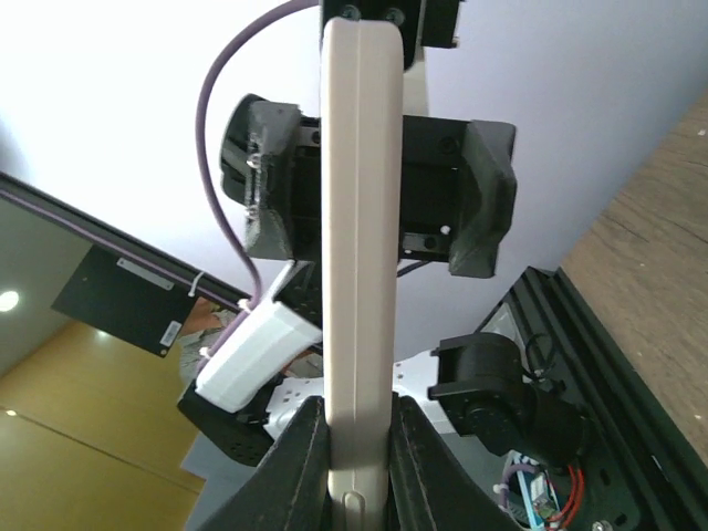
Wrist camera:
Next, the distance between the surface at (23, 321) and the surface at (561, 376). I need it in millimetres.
Around 3601 millimetres
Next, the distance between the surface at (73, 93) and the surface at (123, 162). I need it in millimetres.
Around 110 millimetres
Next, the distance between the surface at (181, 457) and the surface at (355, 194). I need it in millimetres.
Around 3663 millimetres
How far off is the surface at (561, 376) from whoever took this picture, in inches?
Around 18.0 inches
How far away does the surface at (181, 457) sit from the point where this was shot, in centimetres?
Around 318.7 centimetres
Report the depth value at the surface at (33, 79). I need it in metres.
Around 0.609 metres
